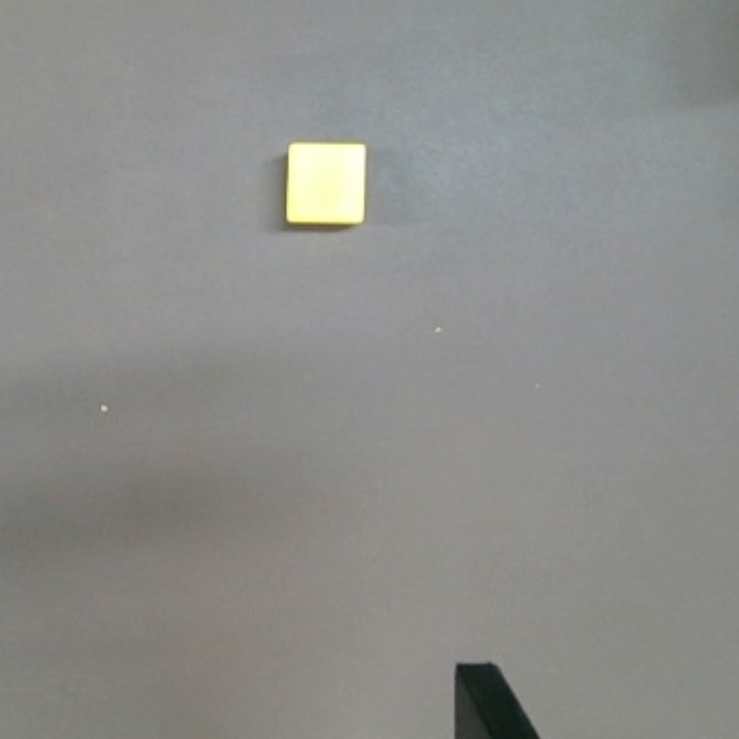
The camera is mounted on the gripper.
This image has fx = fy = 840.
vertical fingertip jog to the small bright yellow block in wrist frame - 13.5cm up
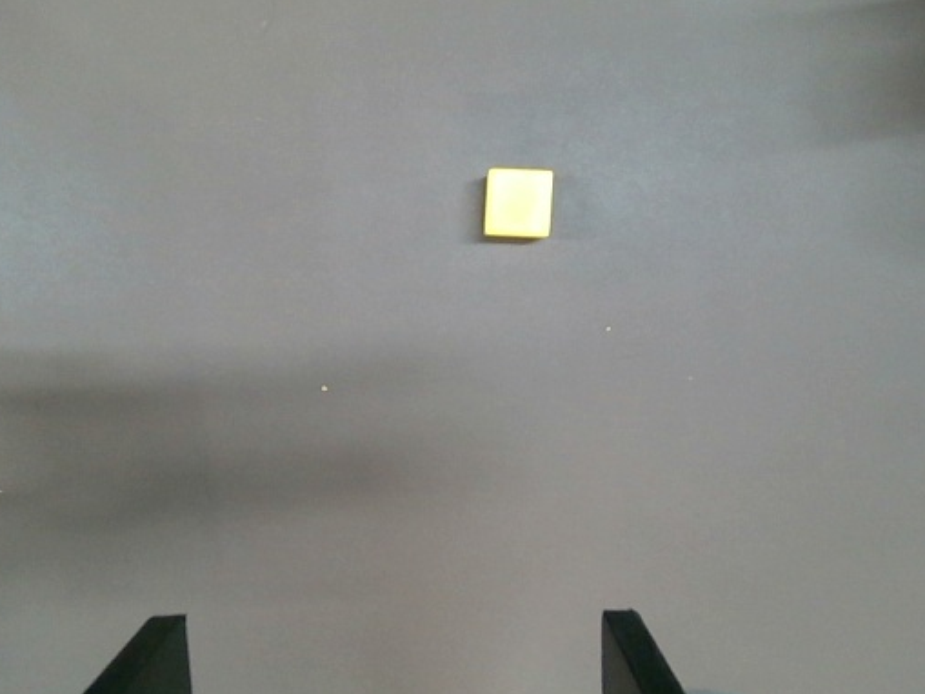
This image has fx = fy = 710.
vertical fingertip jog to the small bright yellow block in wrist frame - 15.0cm up
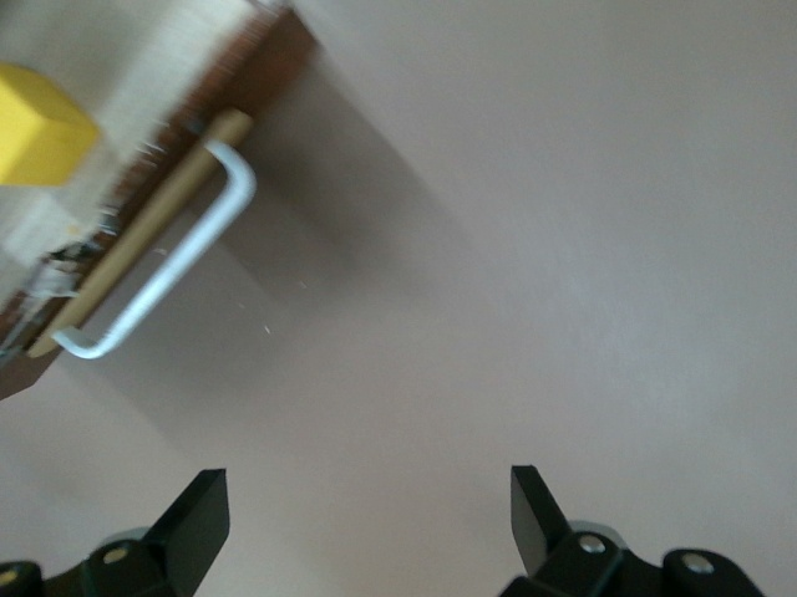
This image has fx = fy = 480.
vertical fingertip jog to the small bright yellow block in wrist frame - 13.9cm up
